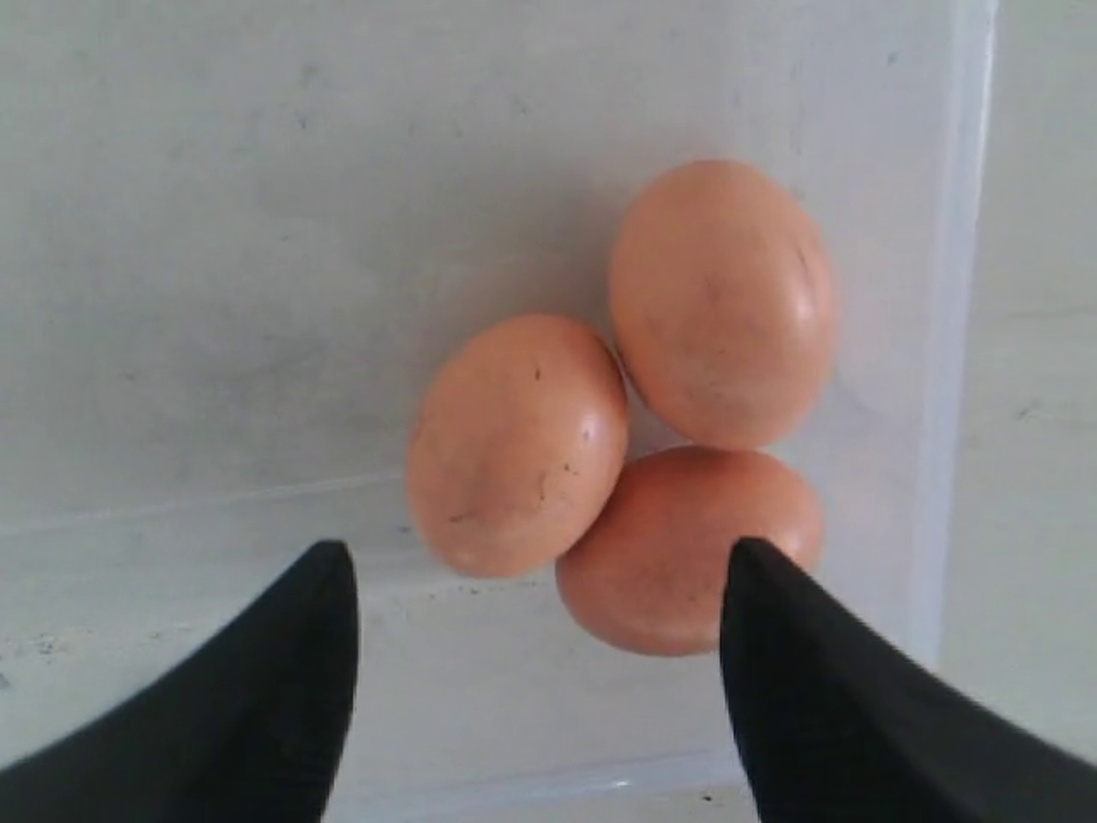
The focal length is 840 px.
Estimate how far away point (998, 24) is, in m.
0.17
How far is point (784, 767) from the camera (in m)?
0.10
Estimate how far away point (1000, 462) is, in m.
0.21
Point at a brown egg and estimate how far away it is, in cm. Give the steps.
Pixel: (641, 582)
Endpoints: (584, 628), (782, 464)
Size in pixels = sqrt((782 - 584)^2 + (628 - 464)^2) = 257 px
Actual size: about 5.3 cm
Distance from the camera = focal length * actual size / size in pixels = 840 * 5.3 / 257 = 17.3 cm
